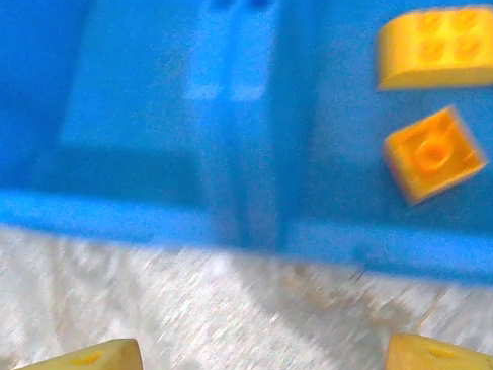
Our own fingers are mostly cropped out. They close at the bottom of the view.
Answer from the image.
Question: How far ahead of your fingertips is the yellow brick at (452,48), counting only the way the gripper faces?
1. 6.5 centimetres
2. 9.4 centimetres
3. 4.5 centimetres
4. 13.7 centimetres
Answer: 4

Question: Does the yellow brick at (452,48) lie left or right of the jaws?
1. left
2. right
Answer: 2

